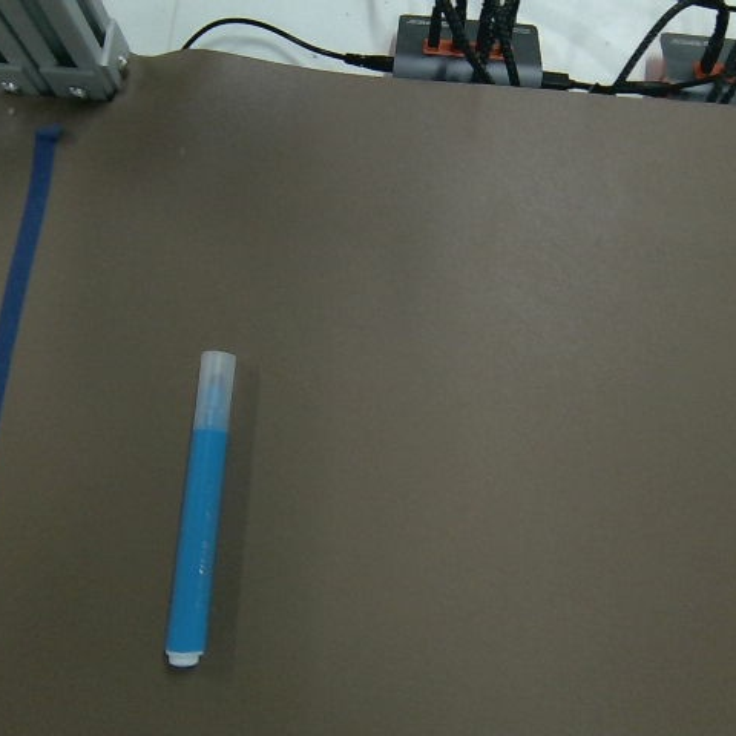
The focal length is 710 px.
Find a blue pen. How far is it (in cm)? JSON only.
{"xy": [210, 428], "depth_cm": 30.8}
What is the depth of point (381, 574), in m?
0.307
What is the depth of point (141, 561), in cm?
30.6
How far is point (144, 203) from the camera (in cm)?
34.4
